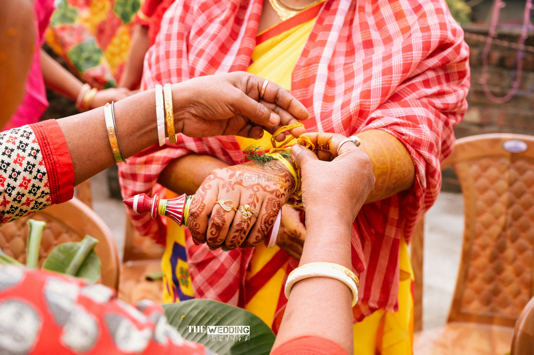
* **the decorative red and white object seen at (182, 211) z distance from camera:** 592mm
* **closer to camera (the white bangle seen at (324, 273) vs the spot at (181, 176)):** the white bangle seen at (324, 273)
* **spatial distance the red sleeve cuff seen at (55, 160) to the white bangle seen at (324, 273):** 333mm
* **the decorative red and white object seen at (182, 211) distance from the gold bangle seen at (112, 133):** 135mm
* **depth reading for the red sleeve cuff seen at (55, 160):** 616mm
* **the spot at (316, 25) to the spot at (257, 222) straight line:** 298mm
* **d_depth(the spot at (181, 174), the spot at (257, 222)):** 117mm
